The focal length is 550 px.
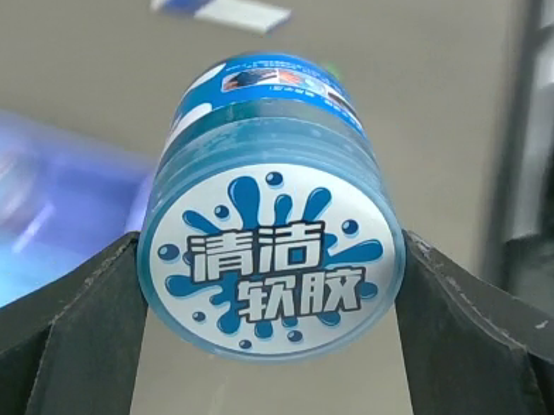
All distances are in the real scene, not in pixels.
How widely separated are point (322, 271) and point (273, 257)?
0.01 metres

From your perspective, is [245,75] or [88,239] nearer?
[245,75]

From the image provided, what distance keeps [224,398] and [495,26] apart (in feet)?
1.51

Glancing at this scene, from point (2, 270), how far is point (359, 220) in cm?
35.8

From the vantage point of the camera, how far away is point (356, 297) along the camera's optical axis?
0.14 metres

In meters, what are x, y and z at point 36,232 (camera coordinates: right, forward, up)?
(-0.183, 0.417, -0.019)

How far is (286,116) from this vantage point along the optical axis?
0.434 feet

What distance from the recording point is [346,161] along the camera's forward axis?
125 mm

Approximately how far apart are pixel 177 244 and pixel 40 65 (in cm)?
39.2

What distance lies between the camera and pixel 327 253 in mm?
129

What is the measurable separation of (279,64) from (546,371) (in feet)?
0.38

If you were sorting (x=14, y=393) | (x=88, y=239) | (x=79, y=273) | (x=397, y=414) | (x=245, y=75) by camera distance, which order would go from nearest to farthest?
(x=14, y=393)
(x=79, y=273)
(x=245, y=75)
(x=88, y=239)
(x=397, y=414)

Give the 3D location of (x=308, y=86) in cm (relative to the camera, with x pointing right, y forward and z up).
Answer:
(0.9, 15.0, 3.3)

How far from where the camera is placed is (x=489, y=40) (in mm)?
570

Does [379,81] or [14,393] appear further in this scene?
[379,81]

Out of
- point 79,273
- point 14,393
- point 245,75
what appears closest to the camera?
point 14,393

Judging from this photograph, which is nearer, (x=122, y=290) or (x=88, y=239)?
(x=122, y=290)

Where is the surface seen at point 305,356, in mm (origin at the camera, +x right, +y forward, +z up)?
(7, 145, -38)

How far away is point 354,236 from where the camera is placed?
0.13 metres

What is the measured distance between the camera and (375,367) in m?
0.46

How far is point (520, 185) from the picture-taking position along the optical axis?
52.6 cm

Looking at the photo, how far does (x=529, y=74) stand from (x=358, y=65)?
0.19m

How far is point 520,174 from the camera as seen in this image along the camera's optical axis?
0.53 m
